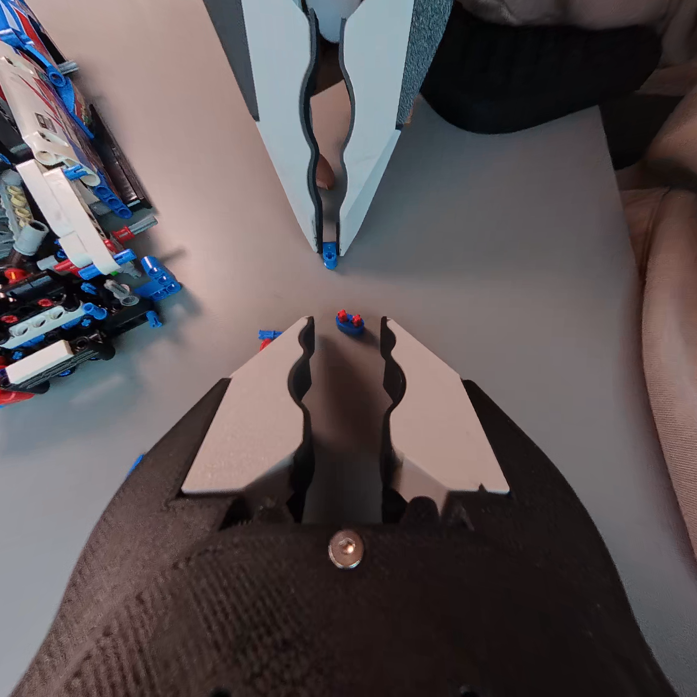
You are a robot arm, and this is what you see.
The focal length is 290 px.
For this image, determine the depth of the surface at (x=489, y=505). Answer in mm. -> about 61 millimeters
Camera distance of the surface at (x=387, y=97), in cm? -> about 12.2 centimeters
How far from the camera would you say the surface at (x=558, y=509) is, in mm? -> about 60 millimeters
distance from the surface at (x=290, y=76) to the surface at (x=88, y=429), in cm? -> about 18.5 centimeters
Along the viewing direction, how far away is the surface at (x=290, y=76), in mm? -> about 119 millimeters
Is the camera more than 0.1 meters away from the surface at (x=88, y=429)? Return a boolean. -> true
